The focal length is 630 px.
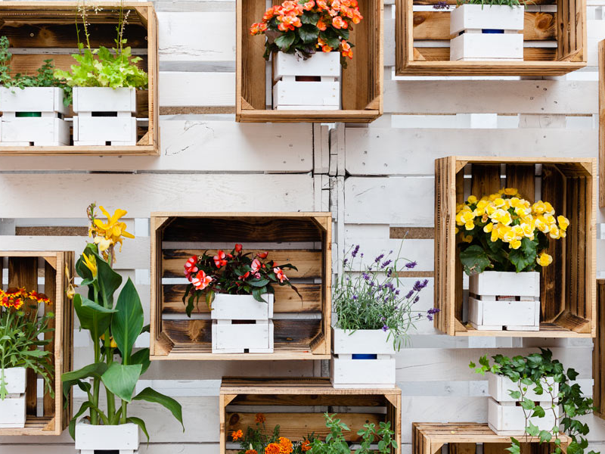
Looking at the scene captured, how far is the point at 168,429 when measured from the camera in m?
2.33

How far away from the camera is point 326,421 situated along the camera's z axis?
2.16m

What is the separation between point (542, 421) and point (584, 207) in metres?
0.75

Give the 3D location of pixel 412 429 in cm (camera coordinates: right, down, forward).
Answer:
(41, 76, 236)

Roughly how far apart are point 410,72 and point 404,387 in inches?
45.8

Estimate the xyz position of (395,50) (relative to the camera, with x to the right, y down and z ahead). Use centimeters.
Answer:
(34, -66, 234)

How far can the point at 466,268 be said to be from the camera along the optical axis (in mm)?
2150

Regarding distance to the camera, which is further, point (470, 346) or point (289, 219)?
point (470, 346)

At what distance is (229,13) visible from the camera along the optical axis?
2.33 m

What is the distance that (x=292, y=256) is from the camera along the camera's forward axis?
230 centimetres

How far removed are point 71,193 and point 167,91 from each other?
0.51m

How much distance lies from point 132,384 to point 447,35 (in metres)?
1.65

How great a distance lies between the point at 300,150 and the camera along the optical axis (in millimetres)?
2315

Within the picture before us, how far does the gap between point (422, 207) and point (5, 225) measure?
1.56 m

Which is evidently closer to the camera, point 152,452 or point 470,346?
point 152,452

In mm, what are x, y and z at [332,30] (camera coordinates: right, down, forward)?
(99, -654, 2089)

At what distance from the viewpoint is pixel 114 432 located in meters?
2.04

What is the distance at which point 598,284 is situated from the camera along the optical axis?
2.29 m

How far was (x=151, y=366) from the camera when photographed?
2296 mm

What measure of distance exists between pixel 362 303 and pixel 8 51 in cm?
157

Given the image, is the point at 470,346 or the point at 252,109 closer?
the point at 252,109
